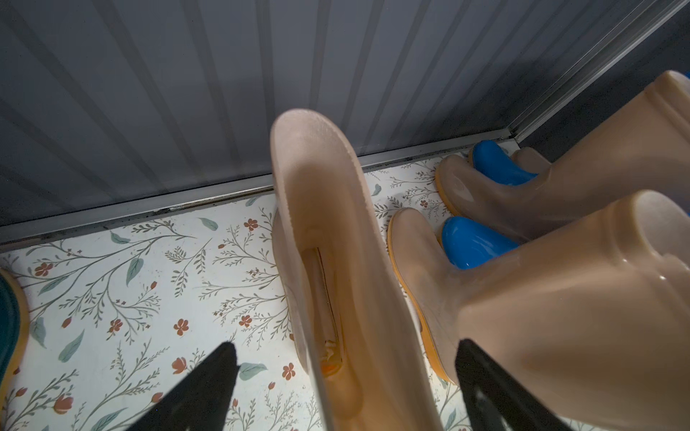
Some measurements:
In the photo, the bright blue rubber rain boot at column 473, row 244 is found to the right of the gripper.
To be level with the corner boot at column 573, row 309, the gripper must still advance 6.6 centimeters.
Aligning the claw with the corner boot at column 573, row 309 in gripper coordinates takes 16.8 centimeters to the right and 4.9 centimeters down.
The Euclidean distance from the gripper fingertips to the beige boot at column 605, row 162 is 35.6 centimeters.
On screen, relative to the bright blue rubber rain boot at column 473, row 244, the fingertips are lower.
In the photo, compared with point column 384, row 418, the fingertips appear higher.
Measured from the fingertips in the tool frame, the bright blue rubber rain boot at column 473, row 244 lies 19.8 centimeters to the right, 11.9 centimeters down and 25.1 centimeters forward.
